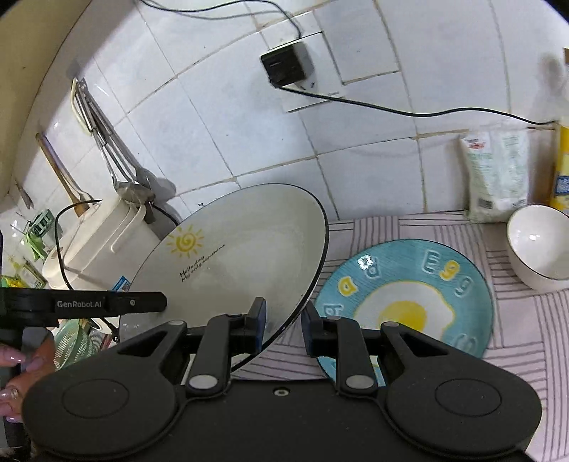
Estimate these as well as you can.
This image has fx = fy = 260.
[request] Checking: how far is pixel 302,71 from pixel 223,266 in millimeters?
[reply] 205 mm
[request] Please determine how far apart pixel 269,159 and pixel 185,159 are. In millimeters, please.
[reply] 162 mm
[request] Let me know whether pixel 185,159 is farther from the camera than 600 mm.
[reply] no
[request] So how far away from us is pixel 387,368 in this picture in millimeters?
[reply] 74 mm
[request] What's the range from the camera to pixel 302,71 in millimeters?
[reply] 226 mm
